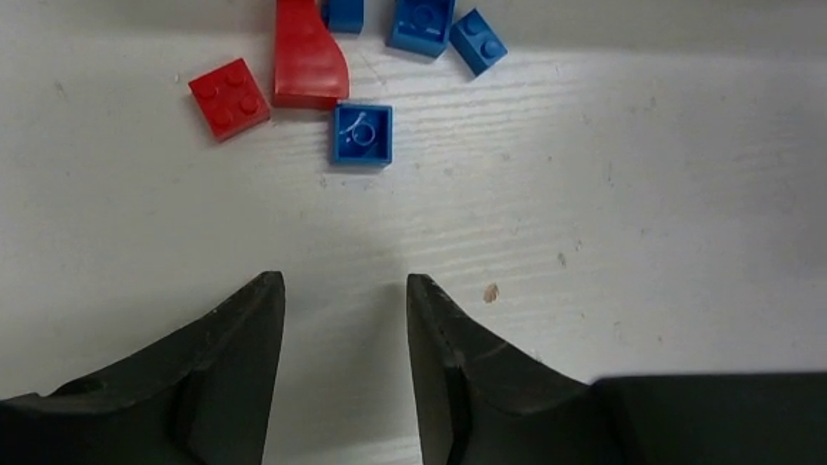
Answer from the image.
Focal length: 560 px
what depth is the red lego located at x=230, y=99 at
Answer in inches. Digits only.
5.7
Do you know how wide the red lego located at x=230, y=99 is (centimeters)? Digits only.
1.5
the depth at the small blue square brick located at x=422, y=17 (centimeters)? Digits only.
15.6
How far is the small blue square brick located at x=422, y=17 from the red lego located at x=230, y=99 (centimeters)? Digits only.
5.8
